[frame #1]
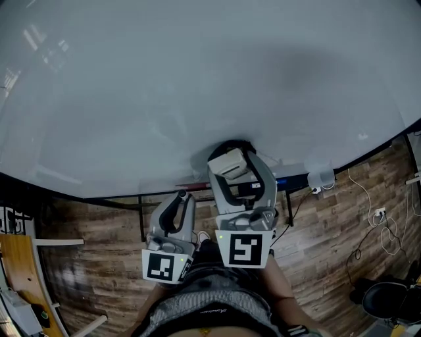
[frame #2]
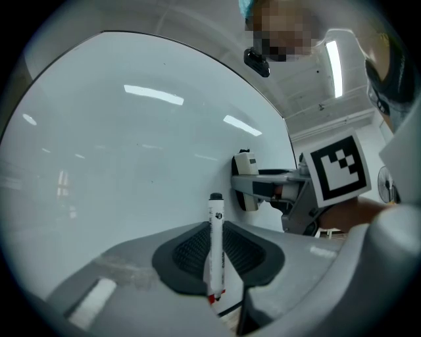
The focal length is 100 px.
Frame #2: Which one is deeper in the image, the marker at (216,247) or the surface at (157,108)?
the surface at (157,108)

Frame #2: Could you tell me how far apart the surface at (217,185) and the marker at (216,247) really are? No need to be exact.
102 mm

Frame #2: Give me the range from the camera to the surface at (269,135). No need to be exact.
358 mm

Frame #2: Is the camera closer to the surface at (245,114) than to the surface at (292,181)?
no

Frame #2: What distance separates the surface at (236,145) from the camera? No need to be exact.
229 mm

